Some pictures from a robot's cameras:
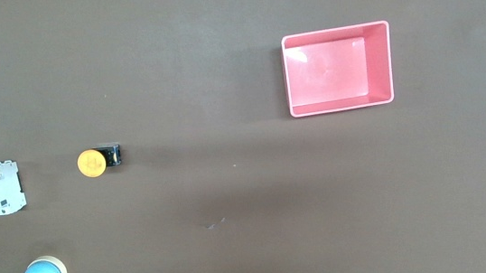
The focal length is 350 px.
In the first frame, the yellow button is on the left.
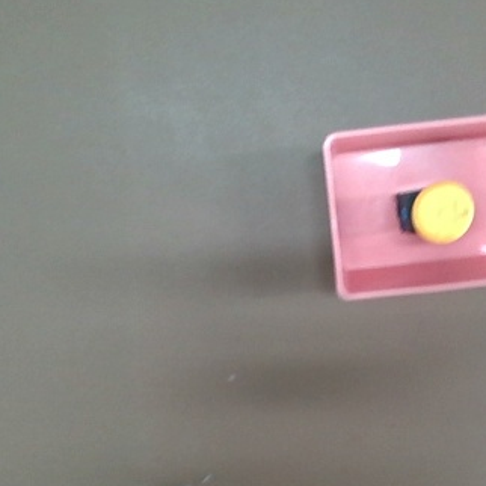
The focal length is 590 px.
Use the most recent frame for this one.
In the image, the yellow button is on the right.
